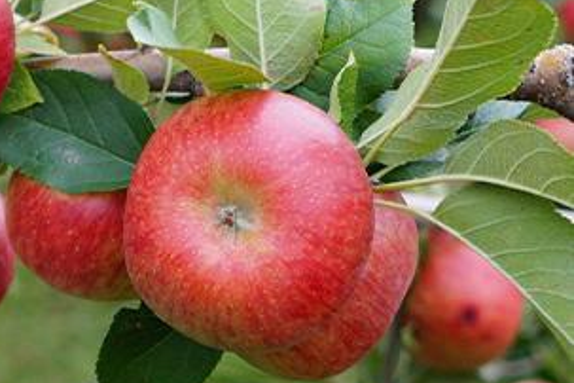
Prompt: how wide would u say the partially hidden apple at pixel (247, 220) is
(Unit: cm)
Response: 7.6

Prompt: So how far away from us is the partially hidden apple at pixel (247, 220) in this picture in cm?
Response: 62.4

Prompt: Need depth of the green leaf at pixel (465, 55) from the camera. (Unit: cm)
Response: 63.7

